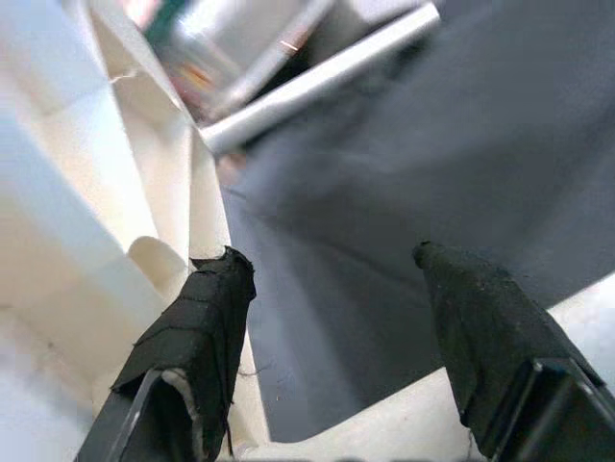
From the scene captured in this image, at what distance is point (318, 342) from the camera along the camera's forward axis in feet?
0.96

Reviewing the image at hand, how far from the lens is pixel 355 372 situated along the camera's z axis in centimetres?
25.0

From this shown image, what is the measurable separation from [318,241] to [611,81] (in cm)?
26.4

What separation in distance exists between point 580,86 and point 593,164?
8.9 centimetres

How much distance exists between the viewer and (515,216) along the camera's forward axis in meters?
0.25

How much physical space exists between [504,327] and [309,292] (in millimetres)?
282

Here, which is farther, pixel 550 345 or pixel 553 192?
pixel 553 192

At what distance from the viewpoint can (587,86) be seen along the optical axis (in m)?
0.29

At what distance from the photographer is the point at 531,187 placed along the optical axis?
259mm

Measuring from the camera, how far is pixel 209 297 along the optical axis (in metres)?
0.07

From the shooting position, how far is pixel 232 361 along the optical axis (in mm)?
81

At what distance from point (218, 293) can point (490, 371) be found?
52 mm

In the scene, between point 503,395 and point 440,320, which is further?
point 440,320

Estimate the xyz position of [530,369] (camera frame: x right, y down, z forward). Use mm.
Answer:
(35, 22, 60)

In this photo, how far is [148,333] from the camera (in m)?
0.07

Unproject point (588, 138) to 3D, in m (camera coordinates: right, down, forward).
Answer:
(0.186, -0.061, 0.254)

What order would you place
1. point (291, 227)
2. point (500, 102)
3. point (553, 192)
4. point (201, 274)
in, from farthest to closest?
point (291, 227), point (500, 102), point (553, 192), point (201, 274)
